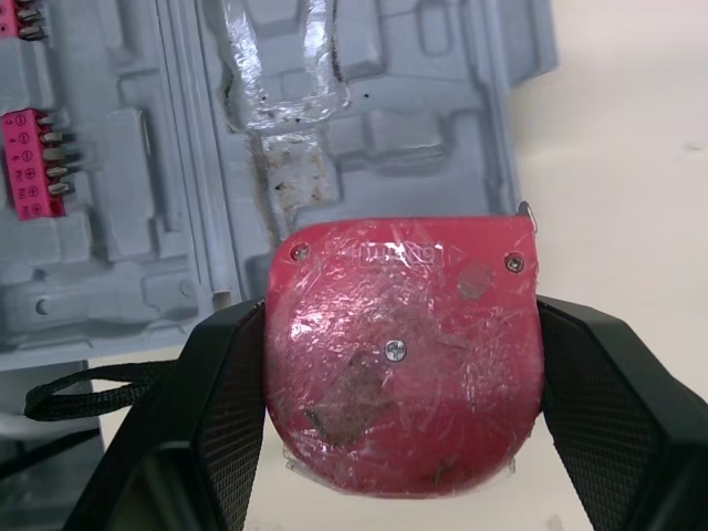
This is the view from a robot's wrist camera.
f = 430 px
Input: is the red tape measure at (405, 353) nearer to camera compared to the point at (123, 197)
(yes/no)
Output: Yes.
Input: Okay, the point at (92, 396) versus the point at (214, 510): which one's closer to the camera?
Output: Looking at the point at (92, 396) and the point at (214, 510), what sits nearer the lens is the point at (214, 510).
Input: How much more distant than the point at (381, 341) is the point at (87, 292)? Use cm.
Output: The extra depth of the point at (87, 292) over the point at (381, 341) is 11.2 centimeters.
